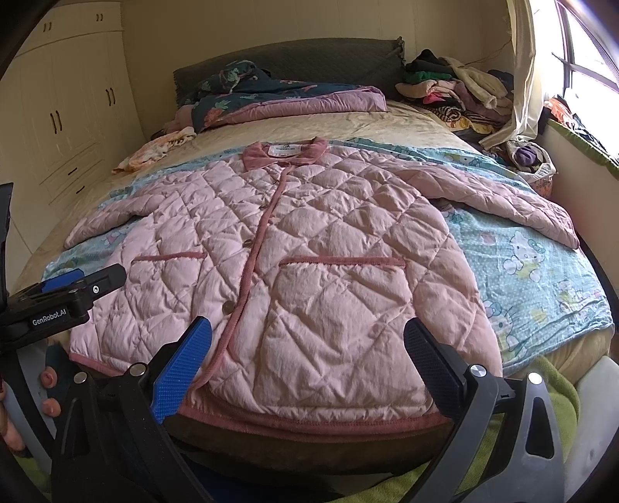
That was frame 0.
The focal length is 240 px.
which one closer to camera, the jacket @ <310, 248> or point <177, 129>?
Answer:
The jacket @ <310, 248>.
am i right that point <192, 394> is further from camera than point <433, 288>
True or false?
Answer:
False.
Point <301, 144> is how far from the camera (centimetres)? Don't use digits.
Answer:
Sixty-three centimetres.
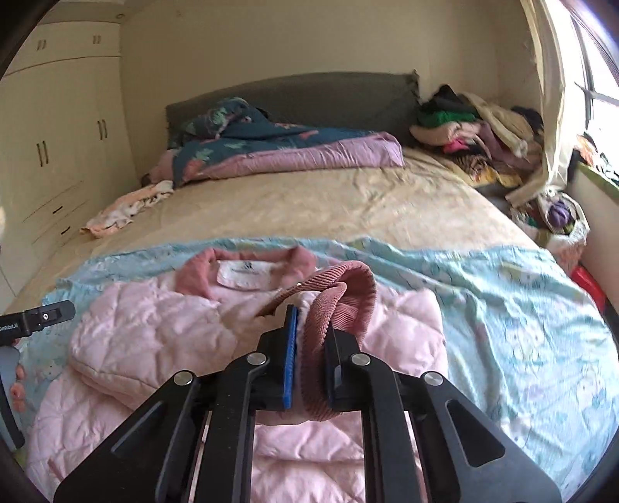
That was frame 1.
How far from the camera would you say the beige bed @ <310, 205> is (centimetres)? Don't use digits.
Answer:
Sixty-eight centimetres.
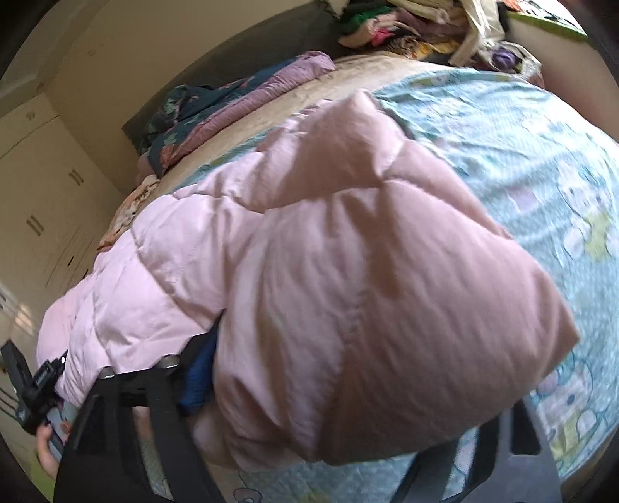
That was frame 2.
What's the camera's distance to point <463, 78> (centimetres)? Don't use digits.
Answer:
Thirty-one centimetres.
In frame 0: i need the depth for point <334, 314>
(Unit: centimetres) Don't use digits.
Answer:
Twenty-one centimetres.
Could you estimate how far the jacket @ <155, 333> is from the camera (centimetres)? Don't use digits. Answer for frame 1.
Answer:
Twenty-two centimetres.
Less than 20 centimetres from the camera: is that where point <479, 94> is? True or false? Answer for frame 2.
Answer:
False.
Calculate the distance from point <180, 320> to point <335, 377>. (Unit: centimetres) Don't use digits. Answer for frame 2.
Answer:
Nine centimetres.
